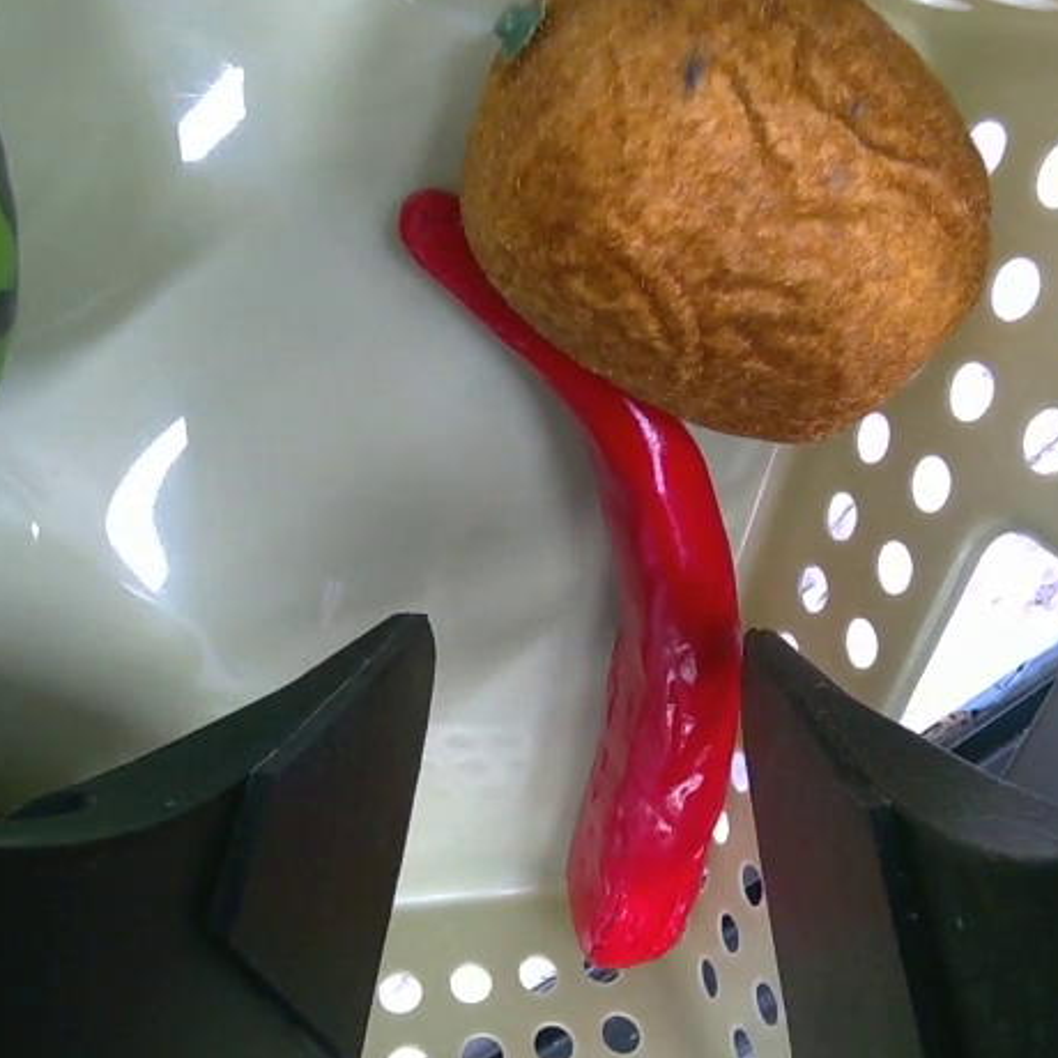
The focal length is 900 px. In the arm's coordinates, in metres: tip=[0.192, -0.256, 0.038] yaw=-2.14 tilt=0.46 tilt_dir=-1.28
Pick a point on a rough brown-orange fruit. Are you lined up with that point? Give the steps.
Rough brown-orange fruit: pixel (727, 194)
Spot straight below the gripper: (551, 592)
Offset right in the image ≈ 0.011 m
Offset up in the image ≈ 0.075 m
Image right, in the arm's axes = (cos(yaw), sin(yaw)) = (cos(-2.14), sin(-2.14)) = (-0.539, -0.842)
Image up, in the arm's axes = (-sin(yaw), cos(yaw)) = (0.842, -0.539)
Move = offset right × image right + offset up × image up = 0.011 × (-0.539, -0.842) + 0.075 × (0.842, -0.539) = (0.057, -0.050) m
Goal = tip + move = (0.192, -0.256) + (0.057, -0.050) = (0.249, -0.306) m
Length of the move = √(0.057² + (-0.050)²) = 0.076 m
Lined up (within 0.02 m)? 0.076 ≥ 0.02, so no
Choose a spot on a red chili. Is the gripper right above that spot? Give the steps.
Red chili: pixel (670, 642)
Spot straight below the gripper: (551, 592)
Offset right in the image ≈ 0.015 m
Offset up in the image ≈ 0.000 m
Image right, in the arm's axes = (cos(yaw), sin(yaw)) = (cos(-2.14), sin(-2.14)) = (-0.539, -0.842)
Image up, in the arm's axes = (-sin(yaw), cos(yaw)) = (0.842, -0.539)
Move = offset right × image right + offset up × image up = 0.015 × (-0.539, -0.842) + 0.000 × (0.842, -0.539) = (-0.008, -0.013) m
Goal = tip + move = (0.192, -0.256) + (-0.008, -0.013) = (0.184, -0.269) m
Length of the move = √((-0.008)² + (-0.013)²) = 0.015 m
Lined up (within 0.02 m)? 0.015 < 0.02, so yes
